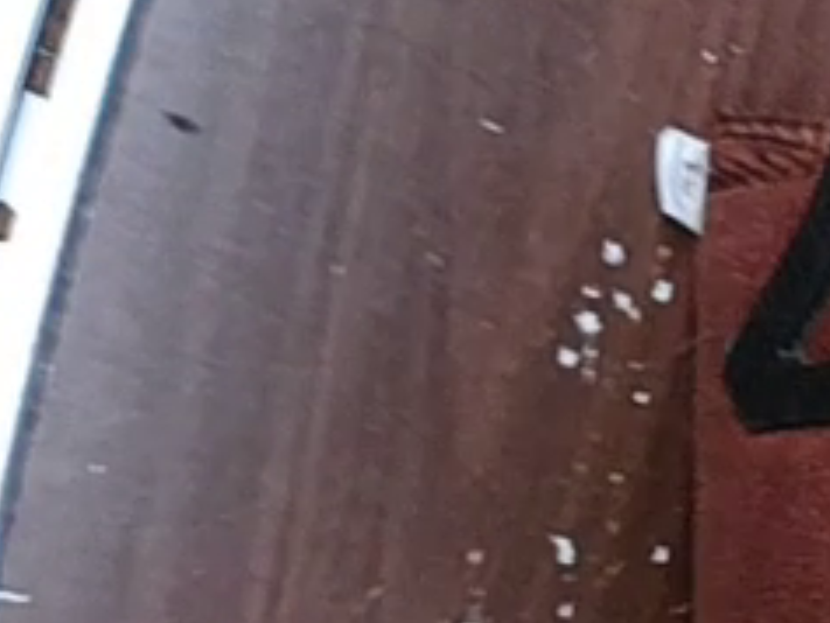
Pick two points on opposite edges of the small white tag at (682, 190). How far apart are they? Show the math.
Actual span ≈ 1.9 cm
Opposite edges: (682, 134), (682, 225)
Apparent span = 225 − 134 = 91 px
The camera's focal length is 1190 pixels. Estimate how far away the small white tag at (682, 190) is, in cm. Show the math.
Depth = focal length × actual span / apparent span = 1190 × 1.9 / 91 = 24.8 cm
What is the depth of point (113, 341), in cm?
22.9
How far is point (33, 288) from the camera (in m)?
0.227
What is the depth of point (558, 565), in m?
0.238
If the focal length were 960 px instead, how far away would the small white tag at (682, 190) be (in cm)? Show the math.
Depth = focal length × actual span / apparent span = 960 × 1.9 / 91 = 20.0 cm
